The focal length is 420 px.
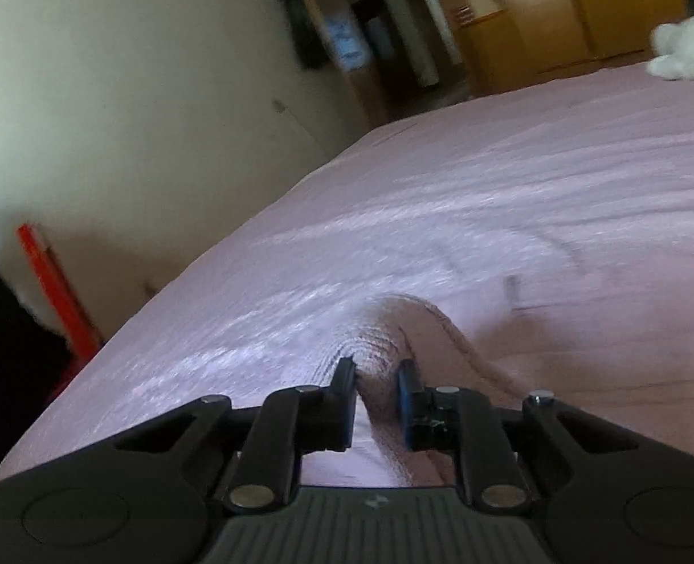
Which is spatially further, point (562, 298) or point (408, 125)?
point (408, 125)

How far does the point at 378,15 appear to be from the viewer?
314.7 centimetres

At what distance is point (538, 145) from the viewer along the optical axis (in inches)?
25.35

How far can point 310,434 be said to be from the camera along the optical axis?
91 millimetres

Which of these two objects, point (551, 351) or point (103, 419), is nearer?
point (551, 351)

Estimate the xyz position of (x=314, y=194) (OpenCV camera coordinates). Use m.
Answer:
(-0.076, -0.198, 0.955)

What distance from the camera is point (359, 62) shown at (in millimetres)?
2827

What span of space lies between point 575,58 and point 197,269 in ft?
7.70

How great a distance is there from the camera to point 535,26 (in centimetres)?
199.4

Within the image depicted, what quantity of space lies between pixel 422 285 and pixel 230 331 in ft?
0.82

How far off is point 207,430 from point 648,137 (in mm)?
688

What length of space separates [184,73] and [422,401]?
234.6 cm

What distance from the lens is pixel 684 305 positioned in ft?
0.77

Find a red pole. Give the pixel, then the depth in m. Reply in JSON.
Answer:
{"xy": [58, 289], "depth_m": 0.887}

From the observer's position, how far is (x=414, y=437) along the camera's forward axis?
3.59 inches

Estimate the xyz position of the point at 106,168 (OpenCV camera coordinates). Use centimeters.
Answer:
(-106.9, -48.7, 162.1)

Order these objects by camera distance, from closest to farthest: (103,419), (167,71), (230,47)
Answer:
(103,419)
(167,71)
(230,47)

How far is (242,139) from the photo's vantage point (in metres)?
2.26
